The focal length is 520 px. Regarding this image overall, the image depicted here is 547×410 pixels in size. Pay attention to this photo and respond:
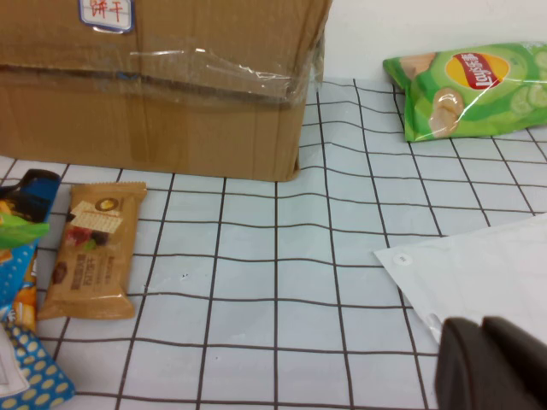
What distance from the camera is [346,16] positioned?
0.60m

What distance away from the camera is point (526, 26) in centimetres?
62.1

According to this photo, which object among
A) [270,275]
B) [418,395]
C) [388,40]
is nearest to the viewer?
[418,395]

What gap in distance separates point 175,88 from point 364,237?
0.676 feet

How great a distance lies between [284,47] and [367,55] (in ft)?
0.90

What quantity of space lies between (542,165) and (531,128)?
71 mm

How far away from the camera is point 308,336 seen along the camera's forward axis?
0.38 m

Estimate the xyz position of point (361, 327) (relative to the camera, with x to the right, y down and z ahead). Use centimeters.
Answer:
(6.8, 8.4, 39.0)

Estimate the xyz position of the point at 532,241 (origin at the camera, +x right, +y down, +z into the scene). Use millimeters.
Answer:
(237, 23, 477)

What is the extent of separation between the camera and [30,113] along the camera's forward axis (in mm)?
452

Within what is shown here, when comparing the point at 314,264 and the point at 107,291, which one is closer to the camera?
the point at 107,291

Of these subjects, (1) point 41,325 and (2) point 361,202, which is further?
(2) point 361,202

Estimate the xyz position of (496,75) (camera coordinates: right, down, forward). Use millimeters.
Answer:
(240, -151, 560)

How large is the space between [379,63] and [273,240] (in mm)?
322

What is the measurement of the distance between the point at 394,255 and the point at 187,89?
224mm

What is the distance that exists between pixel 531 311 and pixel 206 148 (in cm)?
30.6

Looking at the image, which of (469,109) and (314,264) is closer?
(314,264)

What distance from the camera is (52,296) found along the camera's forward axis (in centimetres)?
37.0

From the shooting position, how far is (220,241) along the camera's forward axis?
0.44 meters

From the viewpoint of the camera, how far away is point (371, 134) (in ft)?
1.90

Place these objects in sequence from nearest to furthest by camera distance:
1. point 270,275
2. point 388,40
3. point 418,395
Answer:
point 418,395 → point 270,275 → point 388,40

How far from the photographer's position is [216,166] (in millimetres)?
492

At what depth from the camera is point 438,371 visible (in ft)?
0.39
